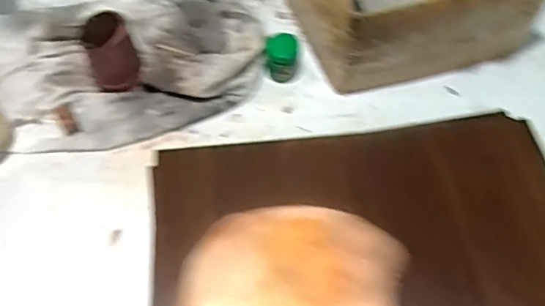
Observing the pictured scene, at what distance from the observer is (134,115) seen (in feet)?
1.846

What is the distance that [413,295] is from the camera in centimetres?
41.3

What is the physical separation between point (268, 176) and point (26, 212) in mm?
251

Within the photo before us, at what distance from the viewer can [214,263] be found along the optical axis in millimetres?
341

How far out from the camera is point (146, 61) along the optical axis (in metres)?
0.586

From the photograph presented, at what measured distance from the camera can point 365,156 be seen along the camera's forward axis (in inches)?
18.59

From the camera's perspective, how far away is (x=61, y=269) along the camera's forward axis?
478 mm

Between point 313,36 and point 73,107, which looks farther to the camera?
point 313,36

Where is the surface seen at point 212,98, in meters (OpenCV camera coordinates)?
(-0.070, -0.063, 0.577)

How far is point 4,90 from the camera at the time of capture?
0.586 m

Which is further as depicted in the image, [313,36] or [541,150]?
[313,36]

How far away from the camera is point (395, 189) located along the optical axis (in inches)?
18.02

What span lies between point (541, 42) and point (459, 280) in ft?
1.224

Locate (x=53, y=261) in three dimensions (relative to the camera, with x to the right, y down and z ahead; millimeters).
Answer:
(-212, 105, 483)

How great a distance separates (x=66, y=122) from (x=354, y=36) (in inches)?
12.79

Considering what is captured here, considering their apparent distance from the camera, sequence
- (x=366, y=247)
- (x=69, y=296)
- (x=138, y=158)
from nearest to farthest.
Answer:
(x=366, y=247)
(x=69, y=296)
(x=138, y=158)

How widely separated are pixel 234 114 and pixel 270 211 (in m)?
0.242

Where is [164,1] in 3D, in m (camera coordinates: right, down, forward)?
(-0.131, -0.184, 0.605)

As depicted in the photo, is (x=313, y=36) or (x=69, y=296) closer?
(x=69, y=296)

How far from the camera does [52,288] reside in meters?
0.470

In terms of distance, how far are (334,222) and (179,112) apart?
0.290 m

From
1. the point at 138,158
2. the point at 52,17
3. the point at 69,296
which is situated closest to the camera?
the point at 69,296

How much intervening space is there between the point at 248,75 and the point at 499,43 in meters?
0.299
